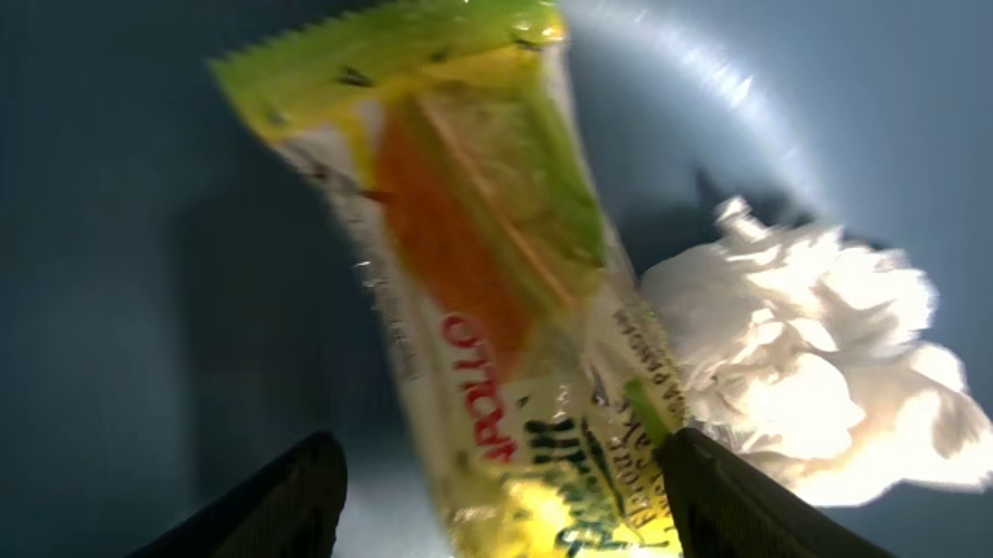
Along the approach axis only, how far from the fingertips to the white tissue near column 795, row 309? Around 20 millimetres
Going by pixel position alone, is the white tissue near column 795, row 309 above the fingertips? Yes
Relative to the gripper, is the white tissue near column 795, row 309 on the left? No
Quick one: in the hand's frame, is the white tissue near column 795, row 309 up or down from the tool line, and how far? Up 21 millimetres
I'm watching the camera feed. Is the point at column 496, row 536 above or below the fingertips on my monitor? Below
